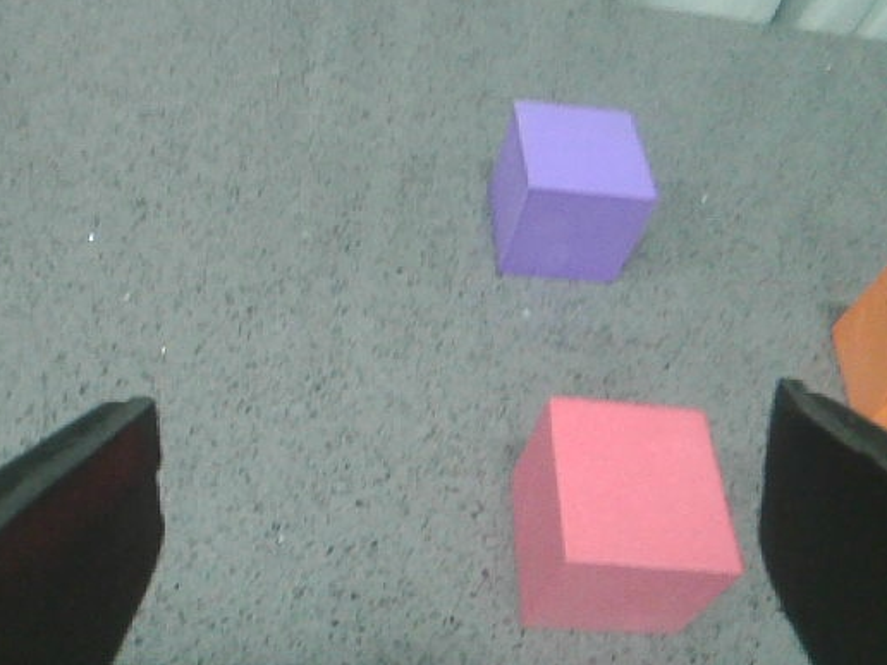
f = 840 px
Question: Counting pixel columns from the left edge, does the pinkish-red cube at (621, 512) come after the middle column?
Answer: Yes

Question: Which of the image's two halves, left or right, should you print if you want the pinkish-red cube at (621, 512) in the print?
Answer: Right

